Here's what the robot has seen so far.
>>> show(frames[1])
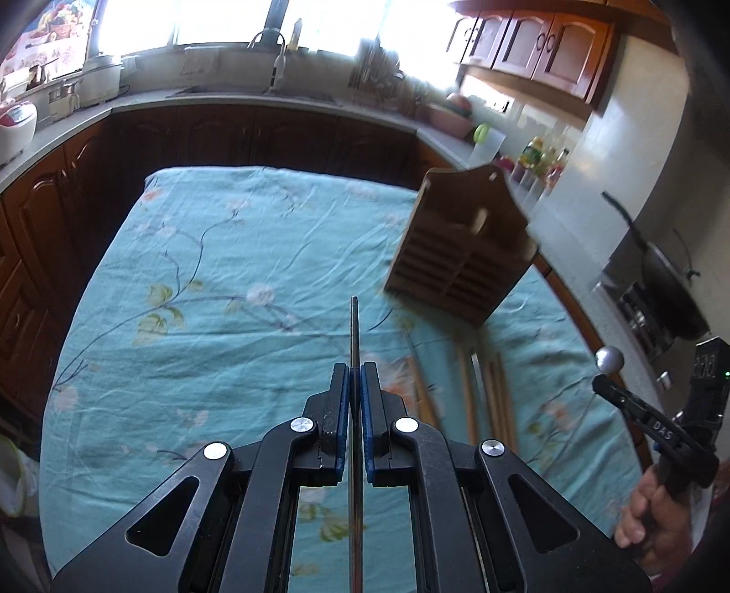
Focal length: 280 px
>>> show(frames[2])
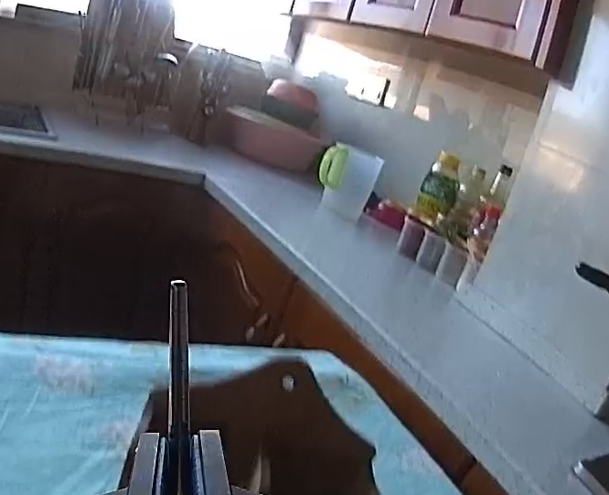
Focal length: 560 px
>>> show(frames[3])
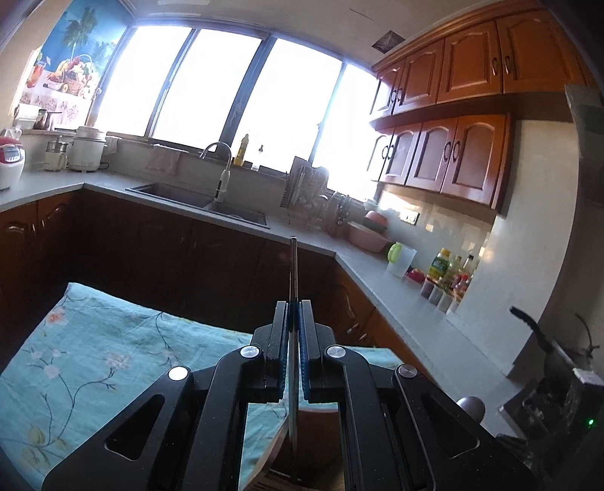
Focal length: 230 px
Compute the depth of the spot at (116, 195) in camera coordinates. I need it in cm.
Approximately 90.2 cm
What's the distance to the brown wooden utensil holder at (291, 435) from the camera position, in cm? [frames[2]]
Approximately 32.3 cm
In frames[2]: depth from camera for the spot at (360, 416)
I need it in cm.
Approximately 63.9 cm
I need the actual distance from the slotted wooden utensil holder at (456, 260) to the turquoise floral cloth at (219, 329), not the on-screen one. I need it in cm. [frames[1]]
Approximately 25.6 cm
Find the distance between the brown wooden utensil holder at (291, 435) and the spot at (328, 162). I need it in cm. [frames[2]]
Approximately 105.6 cm
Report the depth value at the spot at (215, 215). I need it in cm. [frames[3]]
Approximately 107.4 cm
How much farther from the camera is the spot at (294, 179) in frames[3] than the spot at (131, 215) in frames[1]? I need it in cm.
108.7 cm
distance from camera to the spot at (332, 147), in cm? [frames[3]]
Approximately 173.7 cm
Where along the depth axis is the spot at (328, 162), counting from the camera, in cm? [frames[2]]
Approximately 132.9 cm
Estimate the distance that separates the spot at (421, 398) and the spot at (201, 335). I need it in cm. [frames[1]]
Approximately 21.6 cm
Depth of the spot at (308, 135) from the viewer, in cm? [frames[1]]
Approximately 105.9 cm
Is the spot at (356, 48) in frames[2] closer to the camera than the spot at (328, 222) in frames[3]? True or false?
False
